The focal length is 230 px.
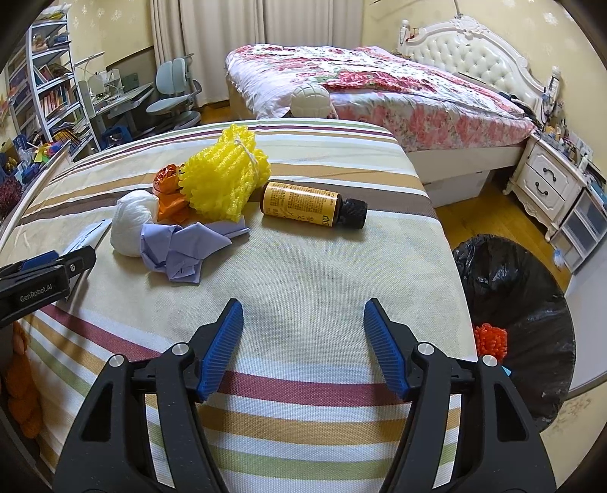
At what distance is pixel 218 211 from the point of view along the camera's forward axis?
13.8 cm

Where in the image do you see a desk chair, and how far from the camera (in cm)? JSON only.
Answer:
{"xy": [175, 99], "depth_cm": 167.5}

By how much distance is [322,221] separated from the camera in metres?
0.156

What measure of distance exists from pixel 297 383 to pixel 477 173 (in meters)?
1.444

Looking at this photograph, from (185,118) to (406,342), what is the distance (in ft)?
8.590

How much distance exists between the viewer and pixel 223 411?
0.087 meters

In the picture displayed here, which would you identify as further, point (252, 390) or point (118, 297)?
point (118, 297)

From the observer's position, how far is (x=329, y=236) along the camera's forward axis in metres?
0.159

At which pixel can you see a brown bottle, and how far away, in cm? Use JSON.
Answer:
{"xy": [311, 204], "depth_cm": 15.2}

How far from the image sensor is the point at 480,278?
25.9cm

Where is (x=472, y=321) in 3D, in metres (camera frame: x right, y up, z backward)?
(0.250, -0.114, -0.269)

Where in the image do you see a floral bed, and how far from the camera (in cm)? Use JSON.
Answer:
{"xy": [379, 87], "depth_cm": 53.5}

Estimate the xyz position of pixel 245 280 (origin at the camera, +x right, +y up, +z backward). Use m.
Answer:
(-0.035, -0.021, -0.136)

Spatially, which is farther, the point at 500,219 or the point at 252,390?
the point at 500,219

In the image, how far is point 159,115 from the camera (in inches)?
78.43

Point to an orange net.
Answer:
(491, 339)

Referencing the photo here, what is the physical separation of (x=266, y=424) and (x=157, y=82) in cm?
274.3

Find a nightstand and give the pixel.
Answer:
(549, 182)

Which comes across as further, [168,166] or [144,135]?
[144,135]

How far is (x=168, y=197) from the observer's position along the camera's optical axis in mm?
150

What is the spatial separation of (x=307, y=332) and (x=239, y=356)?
3.8 cm

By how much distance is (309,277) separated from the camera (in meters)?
0.138

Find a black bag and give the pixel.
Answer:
[523, 303]
